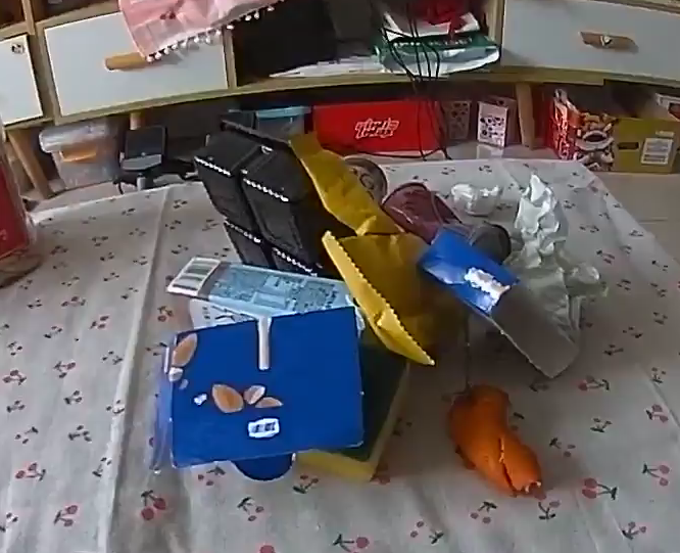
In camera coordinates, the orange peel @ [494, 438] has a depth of 0.28 metres.
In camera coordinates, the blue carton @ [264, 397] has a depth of 0.27 metres.
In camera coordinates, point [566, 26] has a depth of 1.19 metres.
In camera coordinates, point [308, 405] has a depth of 0.27 metres.
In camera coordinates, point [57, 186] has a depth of 1.33 metres.
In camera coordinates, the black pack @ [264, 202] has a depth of 0.34 metres.
